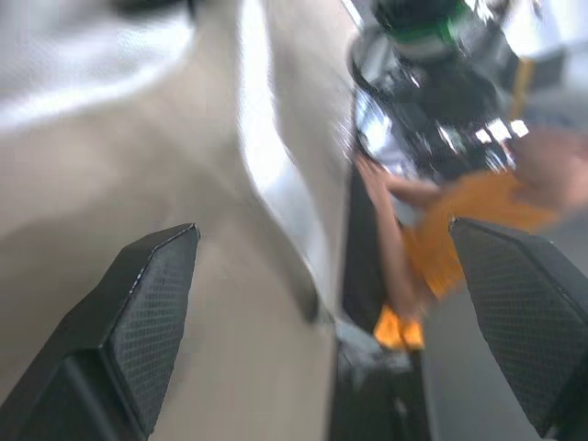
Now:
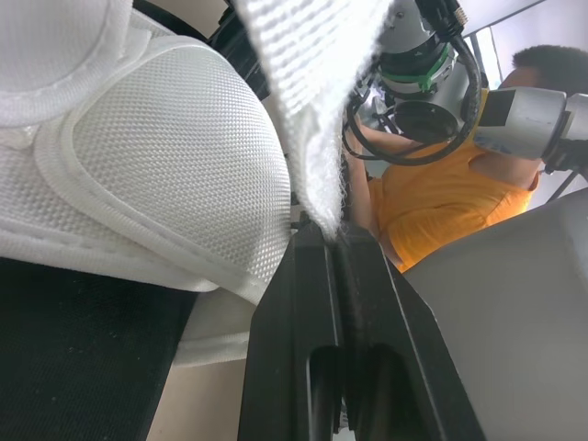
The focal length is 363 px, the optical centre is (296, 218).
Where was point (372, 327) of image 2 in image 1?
on the gripper
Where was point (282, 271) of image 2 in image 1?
on the gripper
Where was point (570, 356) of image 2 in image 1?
out of view
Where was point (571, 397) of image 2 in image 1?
out of view
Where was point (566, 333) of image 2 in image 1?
out of view
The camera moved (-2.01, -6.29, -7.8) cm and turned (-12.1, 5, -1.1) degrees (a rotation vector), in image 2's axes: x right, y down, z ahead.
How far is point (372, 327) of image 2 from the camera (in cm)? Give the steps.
Match in image 1: it moves with the camera, so can't triangulate
Estimated depth ≈ 5.7 cm
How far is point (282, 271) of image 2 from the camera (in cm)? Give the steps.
Match in image 1: it moves with the camera, so can't triangulate
Estimated depth ≈ 7.1 cm
